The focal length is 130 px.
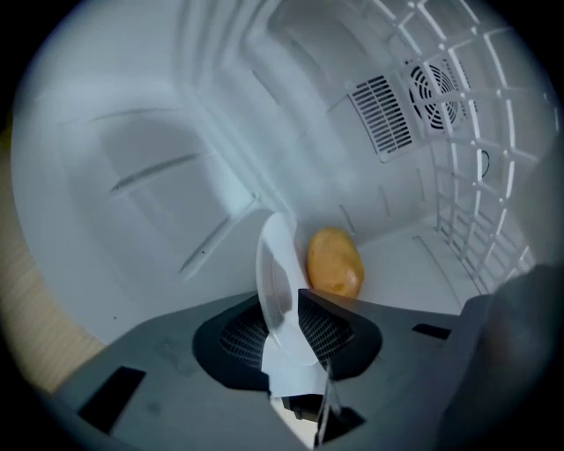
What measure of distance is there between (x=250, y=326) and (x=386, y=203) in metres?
0.211

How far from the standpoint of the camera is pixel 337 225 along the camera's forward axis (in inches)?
7.73

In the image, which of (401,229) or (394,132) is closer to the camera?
(394,132)

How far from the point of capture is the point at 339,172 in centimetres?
15.3

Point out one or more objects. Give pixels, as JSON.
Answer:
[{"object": "white plate", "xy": [275, 264]}, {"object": "yellow-brown potato", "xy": [335, 262]}, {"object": "wire shelf", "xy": [475, 176]}, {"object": "fan grille", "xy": [436, 83]}]

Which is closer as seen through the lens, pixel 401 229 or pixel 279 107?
pixel 279 107

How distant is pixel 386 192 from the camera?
0.502 ft

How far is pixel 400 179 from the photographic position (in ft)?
0.455

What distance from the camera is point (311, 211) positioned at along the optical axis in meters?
0.193

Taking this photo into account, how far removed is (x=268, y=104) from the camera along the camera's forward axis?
4.72 inches

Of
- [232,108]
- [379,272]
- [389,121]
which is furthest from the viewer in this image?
[379,272]

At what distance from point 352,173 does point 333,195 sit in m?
0.038

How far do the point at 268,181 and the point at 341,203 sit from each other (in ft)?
0.345

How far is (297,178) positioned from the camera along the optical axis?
0.169 m

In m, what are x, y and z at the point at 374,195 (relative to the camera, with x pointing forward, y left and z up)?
(0.159, -0.123, 0.040)

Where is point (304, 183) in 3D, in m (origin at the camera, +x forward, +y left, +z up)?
(0.171, -0.027, 0.055)

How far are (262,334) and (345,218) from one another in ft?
0.578

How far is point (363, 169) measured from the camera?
0.145 m
